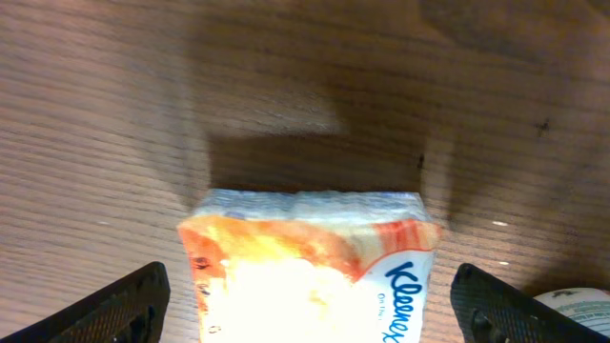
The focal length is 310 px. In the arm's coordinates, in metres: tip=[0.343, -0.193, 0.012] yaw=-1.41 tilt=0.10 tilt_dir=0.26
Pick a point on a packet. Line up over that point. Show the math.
Packet: at (312, 260)
Where the gripper would land: (304, 281)
Offset right in the image: about 0.002 m
Offset up in the image: about 0.013 m
Image right, in the arm's axes = (cos(yaw), sin(yaw)) = (cos(-1.41), sin(-1.41)) = (0.160, -0.987)
Image up, in the arm's axes = (-sin(yaw), cos(yaw)) = (0.987, 0.160)
Move = offset right * image right + offset up * image up = 0.002 * (0.160, -0.987) + 0.013 * (0.987, 0.160) = (0.013, 0.000) m
Goal = tip + move = (0.343, -0.193) + (0.013, 0.000) = (0.356, -0.193) m
Length of the move = sqrt(0.013^2 + 0.000^2) = 0.013 m
Lined up to begin with (within 0.02 m)? 0.013 < 0.02, so yes
